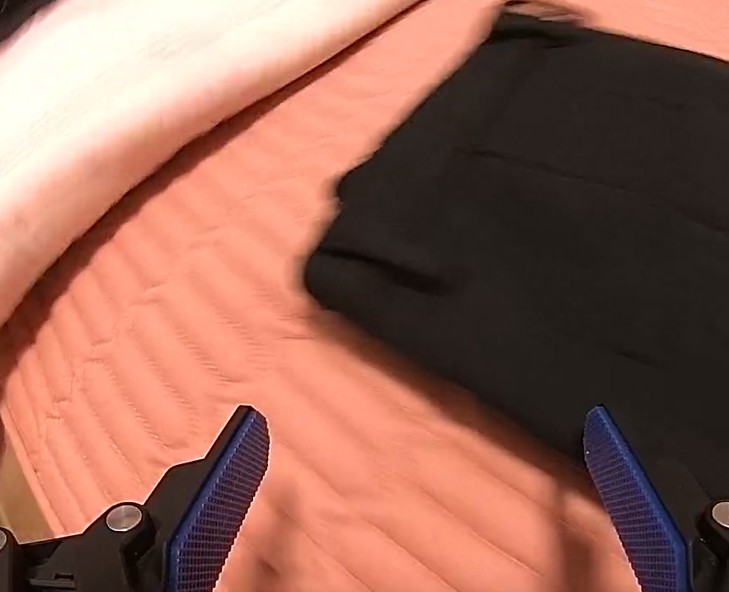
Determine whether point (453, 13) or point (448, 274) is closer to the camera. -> point (448, 274)
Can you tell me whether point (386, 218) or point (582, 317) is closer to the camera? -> point (582, 317)
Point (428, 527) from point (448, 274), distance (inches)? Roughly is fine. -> approximately 4 inches
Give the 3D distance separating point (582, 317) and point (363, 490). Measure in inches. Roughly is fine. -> approximately 4 inches
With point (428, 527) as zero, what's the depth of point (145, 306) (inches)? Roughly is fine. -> approximately 4 inches
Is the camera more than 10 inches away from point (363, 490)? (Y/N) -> N
